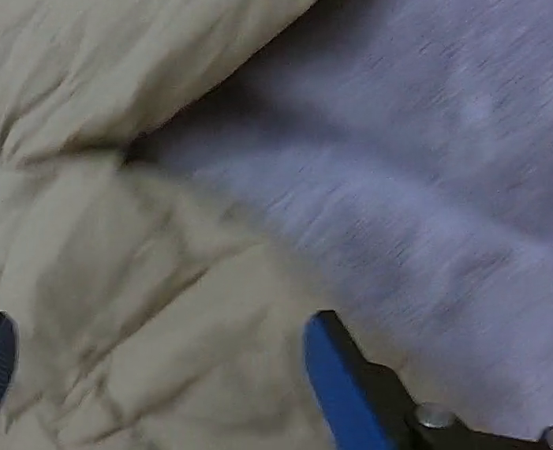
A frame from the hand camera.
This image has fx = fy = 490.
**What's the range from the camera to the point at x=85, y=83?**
0.17 m

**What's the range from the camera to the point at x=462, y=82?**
0.16 m

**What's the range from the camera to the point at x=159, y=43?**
0.16 m

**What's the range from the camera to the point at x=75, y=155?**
0.18 m

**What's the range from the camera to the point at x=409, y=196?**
0.16 m

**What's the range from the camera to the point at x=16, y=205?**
0.19 m

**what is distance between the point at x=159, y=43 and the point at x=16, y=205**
0.10 m

